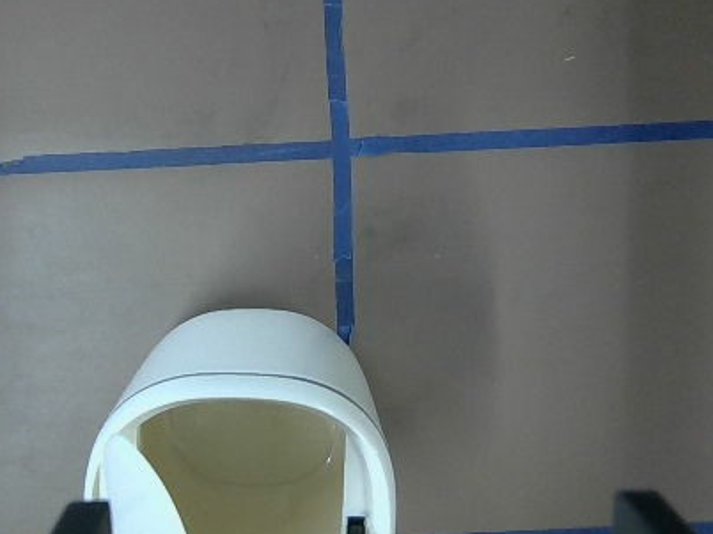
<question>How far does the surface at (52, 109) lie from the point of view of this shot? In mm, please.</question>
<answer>around 428 mm</answer>
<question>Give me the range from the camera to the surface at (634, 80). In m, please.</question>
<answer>around 0.445 m</answer>
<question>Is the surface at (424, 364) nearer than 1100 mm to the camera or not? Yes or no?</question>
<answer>yes</answer>
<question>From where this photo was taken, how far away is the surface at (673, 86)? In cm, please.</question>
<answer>around 44.7 cm</answer>
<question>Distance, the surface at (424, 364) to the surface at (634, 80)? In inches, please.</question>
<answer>around 7.6 in</answer>
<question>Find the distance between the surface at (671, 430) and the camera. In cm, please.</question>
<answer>around 49.8 cm</answer>
